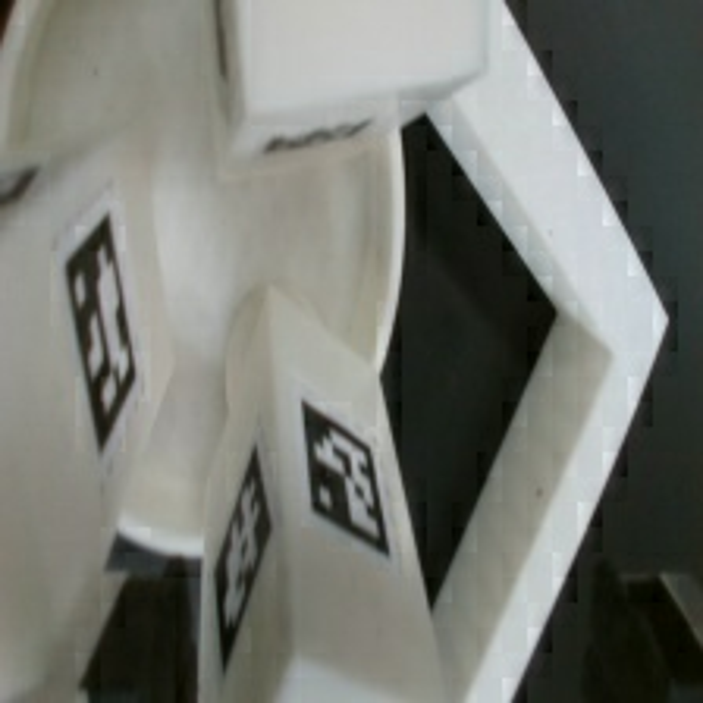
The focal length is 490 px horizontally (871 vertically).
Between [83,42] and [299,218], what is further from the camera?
[299,218]

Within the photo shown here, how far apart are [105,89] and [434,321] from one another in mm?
115

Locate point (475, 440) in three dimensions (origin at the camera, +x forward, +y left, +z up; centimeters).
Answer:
(20.3, -4.9, -2.2)

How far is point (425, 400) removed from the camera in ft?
0.63

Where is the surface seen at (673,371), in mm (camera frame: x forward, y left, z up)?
(234, -149, -7)

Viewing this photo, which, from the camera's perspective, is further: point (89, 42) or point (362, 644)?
point (89, 42)

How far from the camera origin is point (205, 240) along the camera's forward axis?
14.5 cm

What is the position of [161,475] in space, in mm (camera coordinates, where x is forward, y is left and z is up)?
(145, 57, -21)

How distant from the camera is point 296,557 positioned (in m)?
0.09

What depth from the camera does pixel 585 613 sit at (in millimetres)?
245

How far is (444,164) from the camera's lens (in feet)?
0.57

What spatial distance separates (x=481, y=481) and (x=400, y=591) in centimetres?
11.6

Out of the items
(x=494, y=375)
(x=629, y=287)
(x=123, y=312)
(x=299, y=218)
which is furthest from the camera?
(x=494, y=375)

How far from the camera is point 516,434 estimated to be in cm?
20.4

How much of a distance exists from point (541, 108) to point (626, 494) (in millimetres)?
142

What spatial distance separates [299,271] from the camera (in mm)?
156

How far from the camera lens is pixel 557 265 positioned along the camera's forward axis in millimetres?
165

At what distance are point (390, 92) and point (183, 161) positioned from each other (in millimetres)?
89

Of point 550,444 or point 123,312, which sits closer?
point 123,312

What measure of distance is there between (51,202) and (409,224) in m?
0.12

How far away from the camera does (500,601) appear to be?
0.19m

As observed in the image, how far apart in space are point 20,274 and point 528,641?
182 millimetres

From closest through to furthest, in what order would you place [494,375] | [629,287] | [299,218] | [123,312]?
[123,312] → [299,218] → [629,287] → [494,375]
